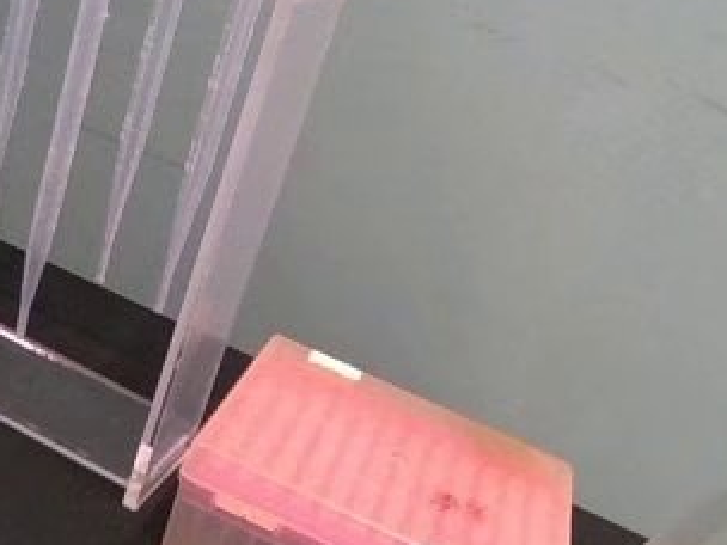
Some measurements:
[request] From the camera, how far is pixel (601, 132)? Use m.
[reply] 0.634
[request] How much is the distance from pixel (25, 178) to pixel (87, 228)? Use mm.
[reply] 68
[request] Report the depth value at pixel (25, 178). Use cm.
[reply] 76.8
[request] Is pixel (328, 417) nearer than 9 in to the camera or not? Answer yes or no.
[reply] No.
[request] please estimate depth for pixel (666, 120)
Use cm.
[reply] 62.4
